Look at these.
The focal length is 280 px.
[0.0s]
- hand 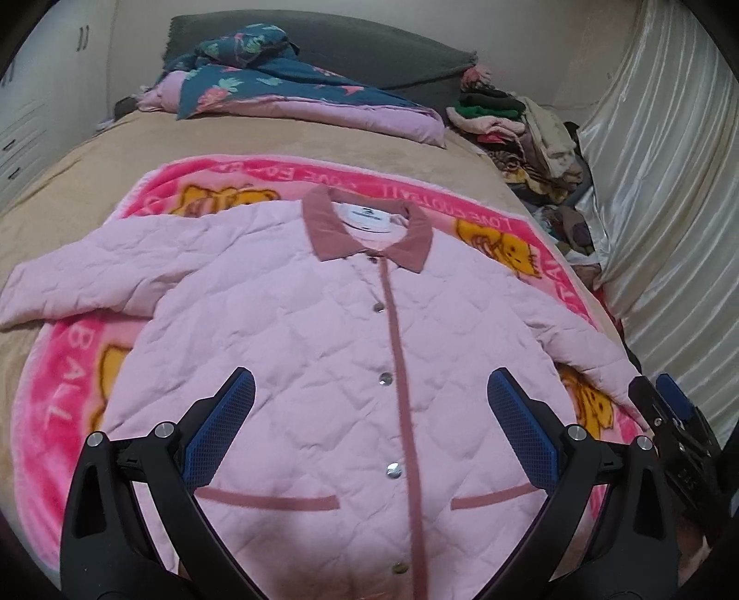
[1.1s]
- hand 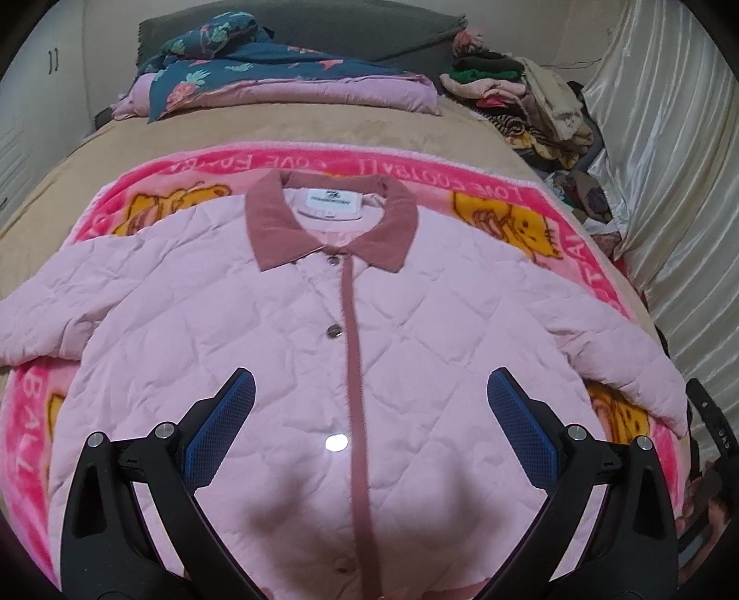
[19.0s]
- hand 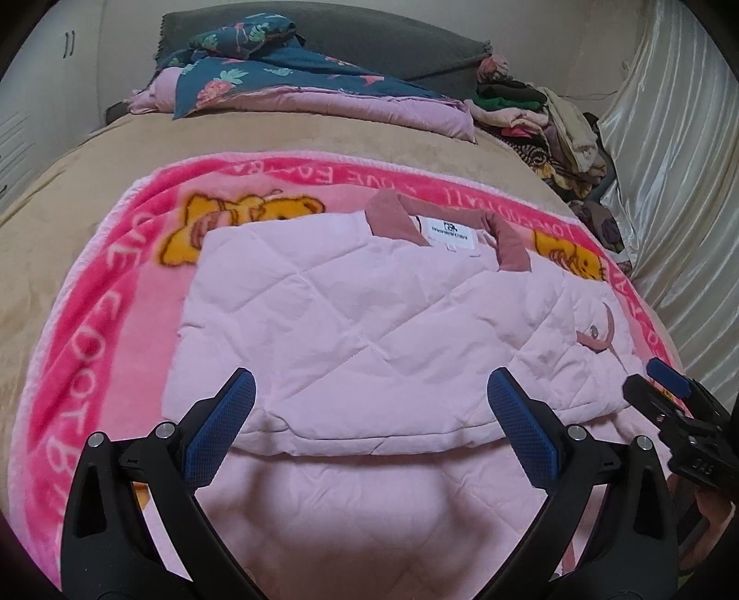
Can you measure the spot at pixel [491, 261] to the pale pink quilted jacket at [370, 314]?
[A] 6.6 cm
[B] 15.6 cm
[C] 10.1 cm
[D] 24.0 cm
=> D
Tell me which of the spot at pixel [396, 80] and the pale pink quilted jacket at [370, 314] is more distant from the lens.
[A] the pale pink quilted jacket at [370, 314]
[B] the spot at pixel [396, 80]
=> B
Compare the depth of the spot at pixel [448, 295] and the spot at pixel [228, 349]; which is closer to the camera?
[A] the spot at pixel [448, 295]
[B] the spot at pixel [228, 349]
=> B
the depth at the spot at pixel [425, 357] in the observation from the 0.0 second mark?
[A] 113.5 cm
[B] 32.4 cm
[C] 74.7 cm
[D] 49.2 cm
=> B
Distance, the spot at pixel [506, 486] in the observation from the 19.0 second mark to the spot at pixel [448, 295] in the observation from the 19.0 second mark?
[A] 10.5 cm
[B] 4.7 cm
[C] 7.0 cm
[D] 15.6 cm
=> D
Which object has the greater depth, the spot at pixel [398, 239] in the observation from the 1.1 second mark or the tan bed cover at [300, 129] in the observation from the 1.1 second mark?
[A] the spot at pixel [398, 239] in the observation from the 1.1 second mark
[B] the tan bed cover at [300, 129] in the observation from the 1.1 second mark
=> B
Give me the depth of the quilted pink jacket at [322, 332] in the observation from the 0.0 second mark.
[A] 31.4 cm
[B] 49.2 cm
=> A
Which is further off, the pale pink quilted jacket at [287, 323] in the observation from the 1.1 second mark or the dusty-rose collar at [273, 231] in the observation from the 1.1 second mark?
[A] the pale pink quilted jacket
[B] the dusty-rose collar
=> B
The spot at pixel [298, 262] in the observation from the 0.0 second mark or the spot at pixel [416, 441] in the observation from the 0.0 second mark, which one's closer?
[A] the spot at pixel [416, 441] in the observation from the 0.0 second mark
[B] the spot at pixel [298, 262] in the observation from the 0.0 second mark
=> A
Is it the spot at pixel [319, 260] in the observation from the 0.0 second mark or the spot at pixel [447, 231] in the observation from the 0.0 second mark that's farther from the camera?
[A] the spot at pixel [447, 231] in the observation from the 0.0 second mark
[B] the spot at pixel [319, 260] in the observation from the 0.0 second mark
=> A
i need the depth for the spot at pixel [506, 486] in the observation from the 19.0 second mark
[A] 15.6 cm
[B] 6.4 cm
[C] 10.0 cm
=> A
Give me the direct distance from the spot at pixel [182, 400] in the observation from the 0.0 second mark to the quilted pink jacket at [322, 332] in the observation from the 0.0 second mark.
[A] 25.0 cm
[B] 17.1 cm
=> B
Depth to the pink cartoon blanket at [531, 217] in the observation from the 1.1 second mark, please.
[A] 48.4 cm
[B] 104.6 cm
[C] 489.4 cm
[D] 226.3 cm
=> A
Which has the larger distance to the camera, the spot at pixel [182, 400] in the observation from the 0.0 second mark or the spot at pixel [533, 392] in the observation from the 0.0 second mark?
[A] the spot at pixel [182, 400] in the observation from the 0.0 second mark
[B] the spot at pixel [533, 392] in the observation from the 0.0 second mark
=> B
